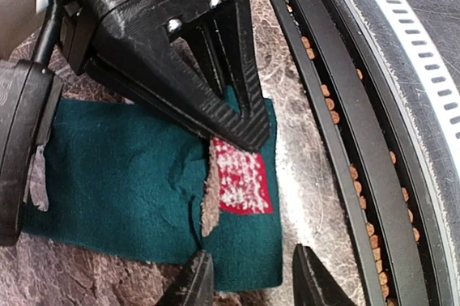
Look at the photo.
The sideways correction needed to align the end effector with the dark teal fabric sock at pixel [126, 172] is 5.8 centimeters left.
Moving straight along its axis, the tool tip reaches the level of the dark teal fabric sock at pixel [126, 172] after 3.7 centimeters.
